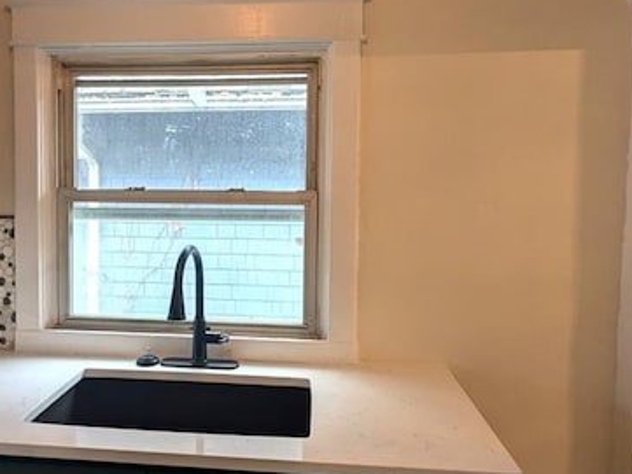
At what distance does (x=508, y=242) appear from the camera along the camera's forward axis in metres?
1.86

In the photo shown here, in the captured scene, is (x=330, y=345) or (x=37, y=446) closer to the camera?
(x=37, y=446)

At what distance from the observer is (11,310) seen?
1857mm

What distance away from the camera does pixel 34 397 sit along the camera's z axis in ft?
4.85

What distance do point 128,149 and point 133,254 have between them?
0.37 metres

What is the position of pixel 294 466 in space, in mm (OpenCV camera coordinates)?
(-49, 486, 1237)

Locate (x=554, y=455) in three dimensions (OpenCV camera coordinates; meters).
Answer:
(0.74, 0.69, 1.94)

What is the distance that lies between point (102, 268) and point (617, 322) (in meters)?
1.69

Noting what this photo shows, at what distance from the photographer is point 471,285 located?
6.16ft

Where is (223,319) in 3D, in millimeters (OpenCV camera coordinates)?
(-327, 285, 1965)

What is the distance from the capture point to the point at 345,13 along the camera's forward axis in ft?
5.75

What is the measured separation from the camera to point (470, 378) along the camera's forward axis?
1.91 m

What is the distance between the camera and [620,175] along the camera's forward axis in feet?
6.06

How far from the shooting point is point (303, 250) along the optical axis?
1950 mm

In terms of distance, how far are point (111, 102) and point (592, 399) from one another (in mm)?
1849

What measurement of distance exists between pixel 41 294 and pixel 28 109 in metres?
0.63

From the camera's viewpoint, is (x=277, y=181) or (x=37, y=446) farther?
(x=277, y=181)

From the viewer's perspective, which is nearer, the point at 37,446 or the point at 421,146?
the point at 37,446

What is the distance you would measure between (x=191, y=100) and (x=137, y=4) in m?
0.35

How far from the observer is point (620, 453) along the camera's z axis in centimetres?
189

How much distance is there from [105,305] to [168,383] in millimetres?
424
